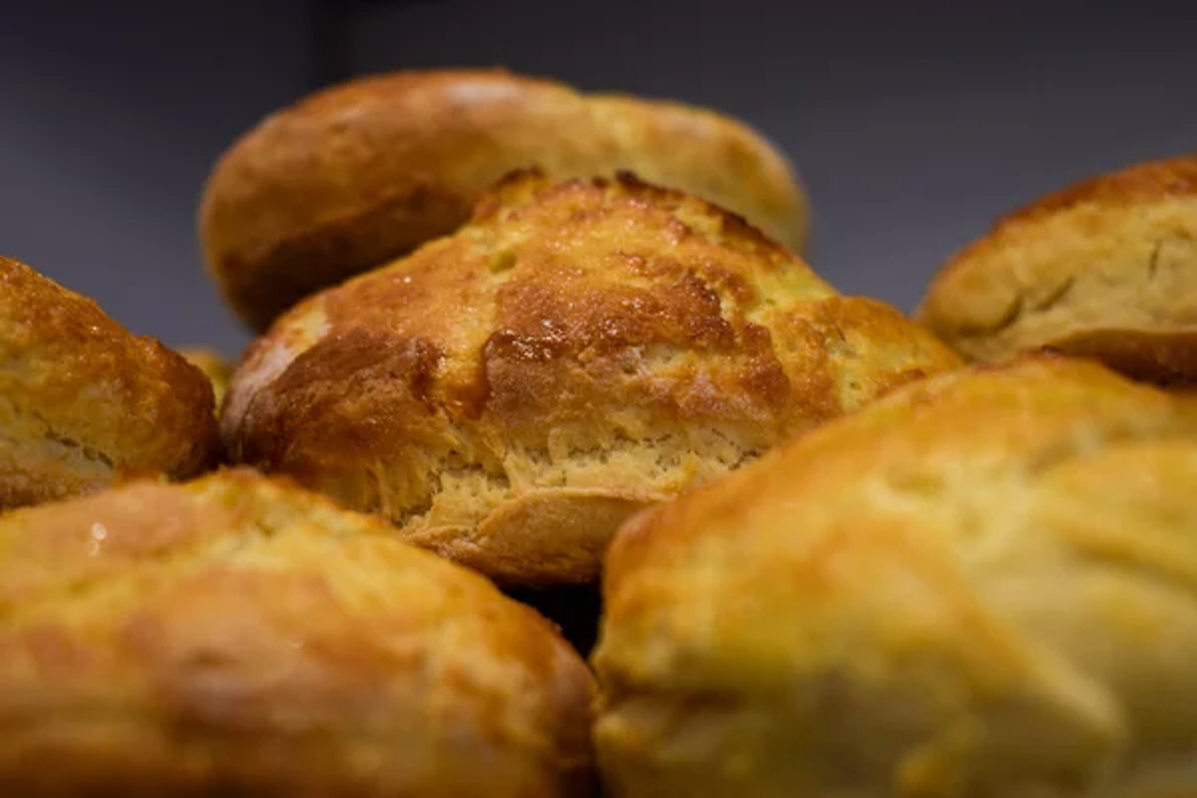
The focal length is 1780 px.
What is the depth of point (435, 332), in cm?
19.9
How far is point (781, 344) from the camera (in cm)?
19.7
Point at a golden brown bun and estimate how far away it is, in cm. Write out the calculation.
Location: (557, 372)
Opposite edges: (222, 425), (946, 348)
Span in the image = √((946 - 222)² + (425 - 348)²) = 728 px
Real span ≈ 8.0 cm
Depth = focal length · real span / span in the image = 1780 · 8.0 / 728 = 19.6 cm
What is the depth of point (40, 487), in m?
0.185
